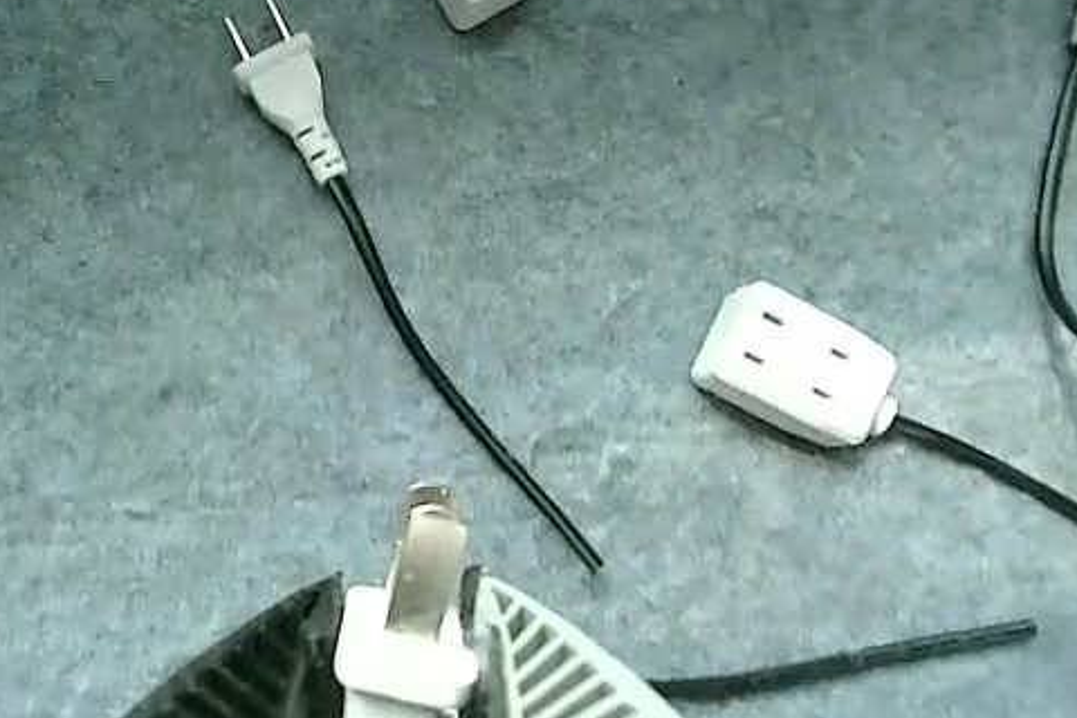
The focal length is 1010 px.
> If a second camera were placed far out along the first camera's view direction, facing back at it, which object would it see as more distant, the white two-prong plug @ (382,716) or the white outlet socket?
the white two-prong plug
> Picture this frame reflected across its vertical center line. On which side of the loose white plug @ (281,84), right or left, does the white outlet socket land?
left
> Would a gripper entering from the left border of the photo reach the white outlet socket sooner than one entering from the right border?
no
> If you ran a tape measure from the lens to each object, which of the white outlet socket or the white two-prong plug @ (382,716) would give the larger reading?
the white outlet socket
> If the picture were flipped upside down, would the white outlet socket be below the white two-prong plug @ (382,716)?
yes
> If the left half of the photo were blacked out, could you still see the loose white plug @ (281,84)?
no
